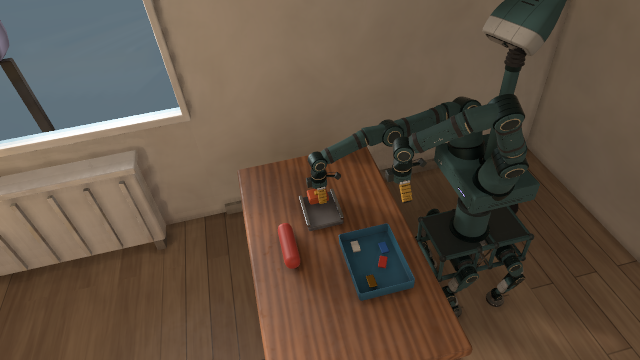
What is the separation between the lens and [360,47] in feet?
8.294

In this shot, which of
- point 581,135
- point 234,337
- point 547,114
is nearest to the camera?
point 234,337

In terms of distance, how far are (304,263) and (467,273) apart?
84.6 centimetres

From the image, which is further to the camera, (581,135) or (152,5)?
(581,135)

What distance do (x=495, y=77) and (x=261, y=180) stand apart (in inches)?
69.69

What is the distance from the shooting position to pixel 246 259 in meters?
2.801

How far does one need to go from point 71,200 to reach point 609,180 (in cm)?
319.0

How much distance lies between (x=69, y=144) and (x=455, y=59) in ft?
7.755

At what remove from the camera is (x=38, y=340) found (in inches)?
97.89

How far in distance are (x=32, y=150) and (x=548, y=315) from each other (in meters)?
2.975

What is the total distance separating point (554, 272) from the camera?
256.5 centimetres

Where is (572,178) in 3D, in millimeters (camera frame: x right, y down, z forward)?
(1724, -10, 2975)

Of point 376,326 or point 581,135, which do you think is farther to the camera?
point 581,135

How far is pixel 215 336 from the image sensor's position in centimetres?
242.5

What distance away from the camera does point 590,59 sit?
8.545 feet

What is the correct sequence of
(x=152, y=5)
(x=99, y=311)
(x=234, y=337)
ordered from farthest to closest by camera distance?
(x=99, y=311)
(x=234, y=337)
(x=152, y=5)

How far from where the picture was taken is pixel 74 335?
2.493 m

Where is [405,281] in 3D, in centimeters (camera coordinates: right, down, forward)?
(33.1, 39.3, 168.7)

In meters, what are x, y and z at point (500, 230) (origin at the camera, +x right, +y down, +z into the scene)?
(0.912, 0.255, 2.202)

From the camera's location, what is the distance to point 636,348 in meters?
2.208

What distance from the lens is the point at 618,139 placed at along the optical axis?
2.528 meters

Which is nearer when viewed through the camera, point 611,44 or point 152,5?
point 152,5

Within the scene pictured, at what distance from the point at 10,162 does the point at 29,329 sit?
3.203 ft
